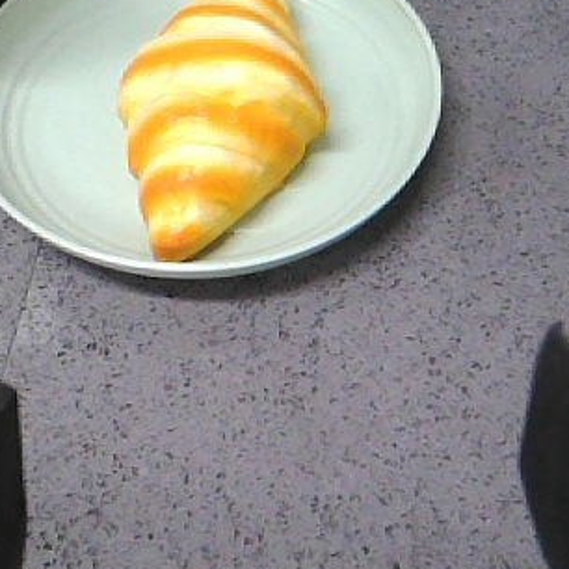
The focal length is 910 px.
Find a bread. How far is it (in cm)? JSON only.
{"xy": [224, 108], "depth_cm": 33.8}
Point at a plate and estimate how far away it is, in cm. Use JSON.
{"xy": [41, 134], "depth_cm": 38.6}
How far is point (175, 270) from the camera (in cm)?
31.2
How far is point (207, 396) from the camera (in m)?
0.314
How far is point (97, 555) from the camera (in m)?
0.282
